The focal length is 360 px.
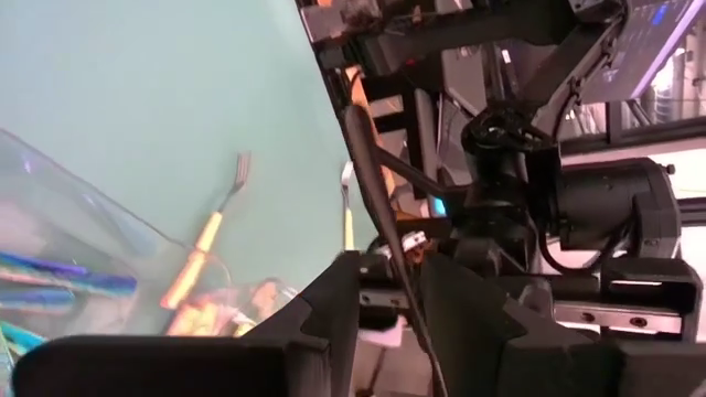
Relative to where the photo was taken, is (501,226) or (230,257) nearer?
(501,226)

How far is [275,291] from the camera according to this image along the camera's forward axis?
1.612 ft

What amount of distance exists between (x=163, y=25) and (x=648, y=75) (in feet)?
3.90

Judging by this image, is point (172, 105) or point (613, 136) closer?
point (172, 105)

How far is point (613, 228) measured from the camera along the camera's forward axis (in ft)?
0.75

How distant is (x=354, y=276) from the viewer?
0.09 metres

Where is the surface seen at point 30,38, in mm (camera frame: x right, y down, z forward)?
(-255, -128, 277)

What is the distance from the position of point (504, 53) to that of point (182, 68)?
0.81m

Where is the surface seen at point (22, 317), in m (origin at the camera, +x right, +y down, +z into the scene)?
(-0.242, 0.083, 0.257)

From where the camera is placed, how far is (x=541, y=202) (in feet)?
0.87

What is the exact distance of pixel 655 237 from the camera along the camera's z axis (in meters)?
0.21

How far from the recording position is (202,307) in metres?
0.38

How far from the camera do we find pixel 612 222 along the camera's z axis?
0.23 metres

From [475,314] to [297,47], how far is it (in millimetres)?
590

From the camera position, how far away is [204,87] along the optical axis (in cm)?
41.7

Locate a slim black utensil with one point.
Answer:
(370, 188)

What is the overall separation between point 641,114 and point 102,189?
4.33 meters

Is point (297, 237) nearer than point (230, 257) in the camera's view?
No
